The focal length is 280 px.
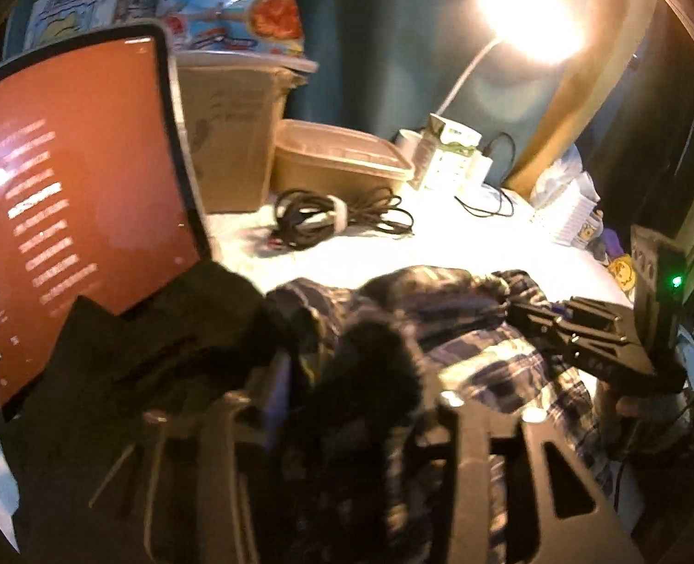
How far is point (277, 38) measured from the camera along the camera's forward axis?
0.202 meters

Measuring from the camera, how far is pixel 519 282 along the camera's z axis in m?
0.211

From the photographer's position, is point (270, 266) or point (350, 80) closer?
point (270, 266)

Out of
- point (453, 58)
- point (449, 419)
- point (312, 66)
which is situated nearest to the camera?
point (449, 419)

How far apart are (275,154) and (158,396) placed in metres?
0.228

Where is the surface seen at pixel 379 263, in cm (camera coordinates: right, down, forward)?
(2.9, -1.7, 25.4)

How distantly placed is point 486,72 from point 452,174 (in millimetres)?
164

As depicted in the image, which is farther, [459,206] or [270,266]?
[459,206]

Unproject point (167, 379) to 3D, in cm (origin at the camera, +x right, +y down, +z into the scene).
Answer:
(-8.2, 4.5, 10.5)

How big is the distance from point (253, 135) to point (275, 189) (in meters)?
0.084

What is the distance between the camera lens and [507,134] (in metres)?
0.359

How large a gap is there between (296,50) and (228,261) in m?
0.238

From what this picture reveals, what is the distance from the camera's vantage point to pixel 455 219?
1.196ft

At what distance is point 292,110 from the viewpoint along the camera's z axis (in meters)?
0.340

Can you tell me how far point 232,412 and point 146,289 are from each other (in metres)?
0.108

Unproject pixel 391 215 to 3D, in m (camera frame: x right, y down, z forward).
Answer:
(0.051, -0.076, 0.319)

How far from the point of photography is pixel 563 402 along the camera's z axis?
14.1 cm

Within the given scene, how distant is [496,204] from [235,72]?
41.1cm

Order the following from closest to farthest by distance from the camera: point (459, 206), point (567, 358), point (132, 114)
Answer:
point (132, 114)
point (567, 358)
point (459, 206)

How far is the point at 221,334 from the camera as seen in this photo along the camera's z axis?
0.122 meters

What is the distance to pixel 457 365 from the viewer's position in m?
0.123

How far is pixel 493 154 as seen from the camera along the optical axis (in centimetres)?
39.8

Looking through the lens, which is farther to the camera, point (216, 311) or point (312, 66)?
point (312, 66)
